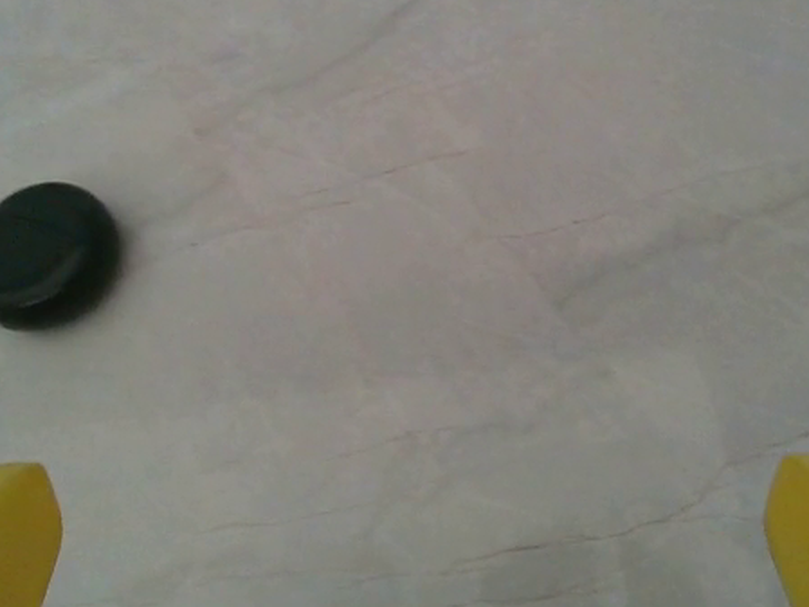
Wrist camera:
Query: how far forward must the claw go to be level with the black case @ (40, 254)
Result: 0.124 m
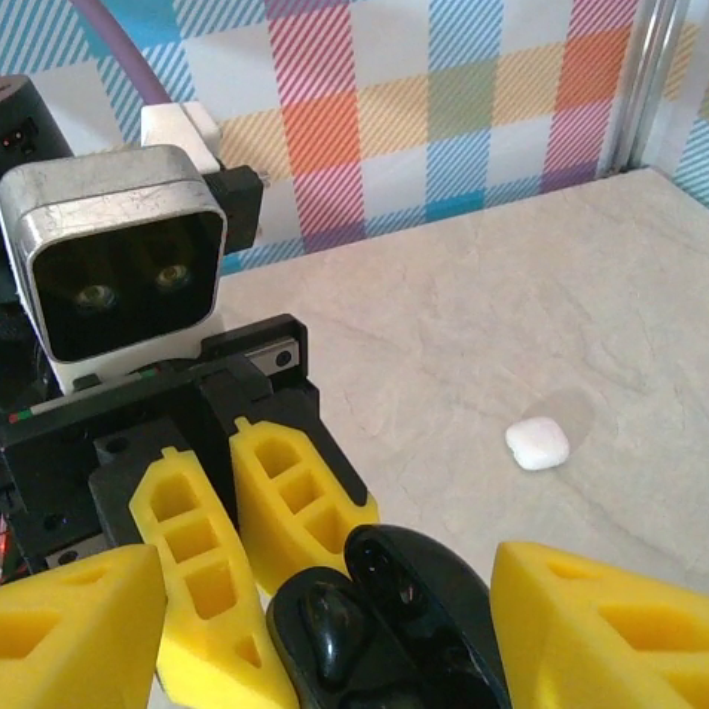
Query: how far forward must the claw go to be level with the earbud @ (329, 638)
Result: 0.009 m
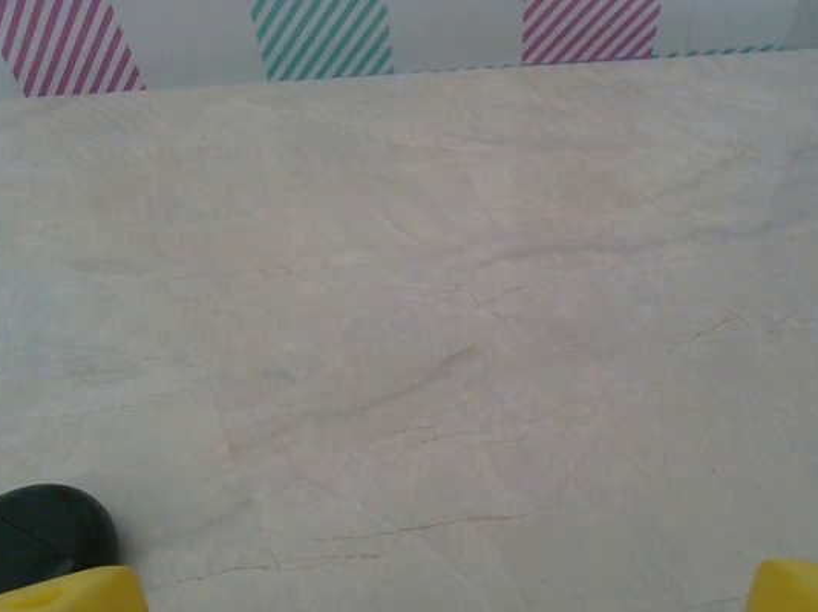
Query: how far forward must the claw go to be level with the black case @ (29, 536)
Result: 0.061 m
